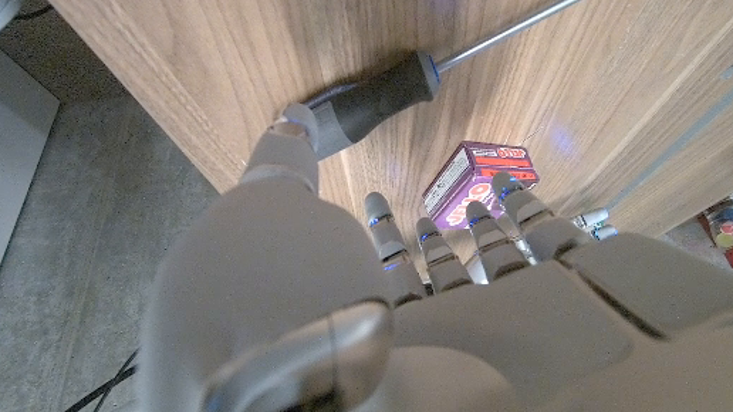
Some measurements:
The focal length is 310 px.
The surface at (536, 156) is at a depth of 11.9 in.
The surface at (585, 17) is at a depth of 7.2 in.
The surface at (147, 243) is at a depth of 38.3 in.
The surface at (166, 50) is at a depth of 6.8 in.
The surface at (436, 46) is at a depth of 7.4 in.
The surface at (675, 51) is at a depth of 8.4 in.
